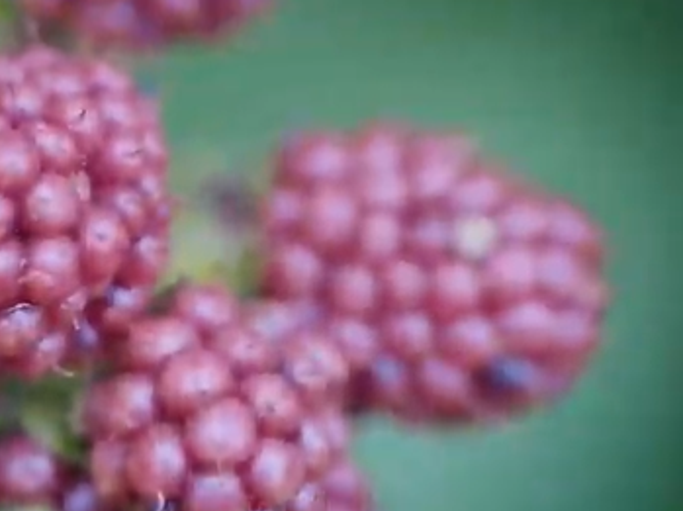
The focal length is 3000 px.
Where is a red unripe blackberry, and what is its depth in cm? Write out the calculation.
Pixel: (435, 271)
Endpoints: (274, 173), (584, 365)
Apparent size = √((584 - 274)² + (365 - 173)²) = 365 px
Physical size ≈ 1.8 cm
Depth = focal length · physical size / apparent size = 3000 · 1.8 / 365 = 14.8 cm
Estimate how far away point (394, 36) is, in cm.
19.2
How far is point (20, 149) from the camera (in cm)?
12.8
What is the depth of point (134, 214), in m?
0.130
